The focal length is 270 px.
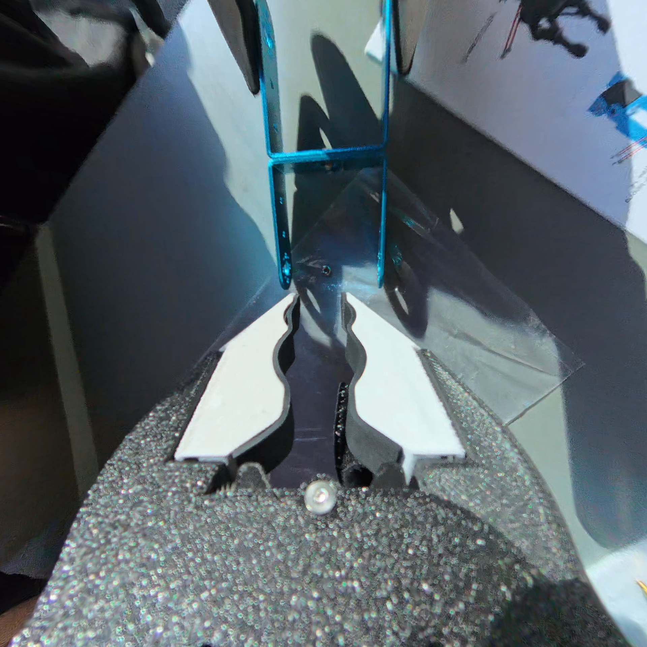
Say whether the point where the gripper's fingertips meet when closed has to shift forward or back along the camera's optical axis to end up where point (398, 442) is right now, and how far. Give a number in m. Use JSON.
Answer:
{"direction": "back", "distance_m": 0.087}

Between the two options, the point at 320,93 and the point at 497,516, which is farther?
the point at 320,93

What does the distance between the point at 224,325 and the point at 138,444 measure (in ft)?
0.402

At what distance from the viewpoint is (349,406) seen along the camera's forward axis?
0.074 meters

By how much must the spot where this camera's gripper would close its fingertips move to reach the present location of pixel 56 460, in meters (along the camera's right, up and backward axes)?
(-0.219, -0.128, -0.072)

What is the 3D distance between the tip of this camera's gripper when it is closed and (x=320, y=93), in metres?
0.108

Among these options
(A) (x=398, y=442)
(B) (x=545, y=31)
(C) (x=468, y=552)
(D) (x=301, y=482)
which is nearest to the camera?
(C) (x=468, y=552)

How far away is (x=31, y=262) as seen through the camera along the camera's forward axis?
18.5 centimetres

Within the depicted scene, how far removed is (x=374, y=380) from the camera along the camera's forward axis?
82 mm

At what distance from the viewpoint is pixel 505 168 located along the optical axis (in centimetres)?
14.5

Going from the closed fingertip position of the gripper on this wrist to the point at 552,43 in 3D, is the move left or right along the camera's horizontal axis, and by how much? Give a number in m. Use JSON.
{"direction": "right", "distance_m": 0.111}

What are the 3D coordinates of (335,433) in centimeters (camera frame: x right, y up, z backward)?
(0.9, -7.8, -19.2)

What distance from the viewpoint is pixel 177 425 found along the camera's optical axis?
0.069 m

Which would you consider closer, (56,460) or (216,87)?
(216,87)

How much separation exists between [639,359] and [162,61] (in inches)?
12.65

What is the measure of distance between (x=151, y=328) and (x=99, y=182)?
0.095 meters

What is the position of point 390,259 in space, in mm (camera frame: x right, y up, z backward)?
(40, 38, -162)

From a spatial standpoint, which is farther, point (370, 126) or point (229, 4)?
point (370, 126)

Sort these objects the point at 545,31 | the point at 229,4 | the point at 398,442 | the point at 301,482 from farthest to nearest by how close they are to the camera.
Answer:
the point at 301,482 → the point at 545,31 → the point at 229,4 → the point at 398,442

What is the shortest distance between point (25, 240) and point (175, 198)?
0.111 metres

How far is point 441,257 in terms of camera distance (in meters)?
0.158

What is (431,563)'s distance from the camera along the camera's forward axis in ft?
0.142

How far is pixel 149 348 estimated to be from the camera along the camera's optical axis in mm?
191

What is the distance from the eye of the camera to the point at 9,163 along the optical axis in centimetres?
15.9

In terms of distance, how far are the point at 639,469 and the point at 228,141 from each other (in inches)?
12.89

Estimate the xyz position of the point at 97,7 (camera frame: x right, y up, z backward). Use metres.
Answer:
(-0.263, 0.368, -0.316)

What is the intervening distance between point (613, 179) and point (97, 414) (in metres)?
0.361
